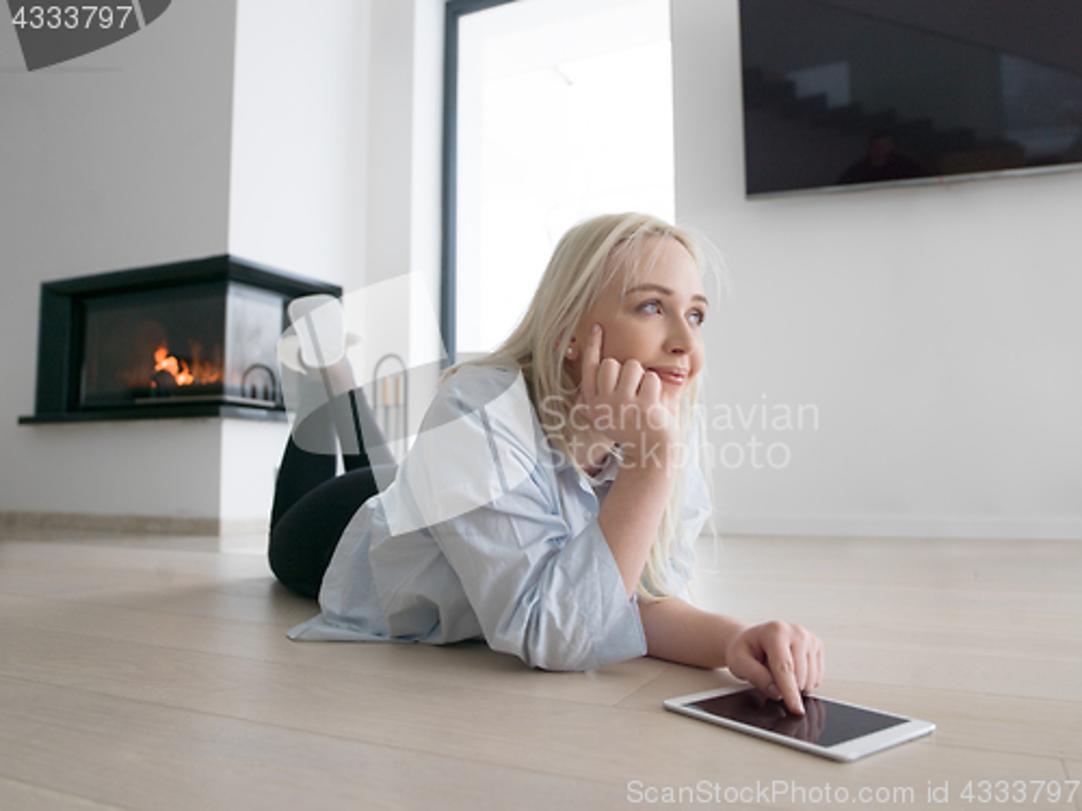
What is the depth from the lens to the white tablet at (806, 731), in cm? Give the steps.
Edge pixels: (664, 701), (935, 726)
Actual span parallel to the image plane ≈ 23.4 cm
Span in the image = √((935 − 664)² + (726 − 701)²) = 272 px
Focal length ≈ 810 px
Distance from the camera = focal length × actual span ÷ span in the image = 810 × 23.4 ÷ 272 = 69.7 cm
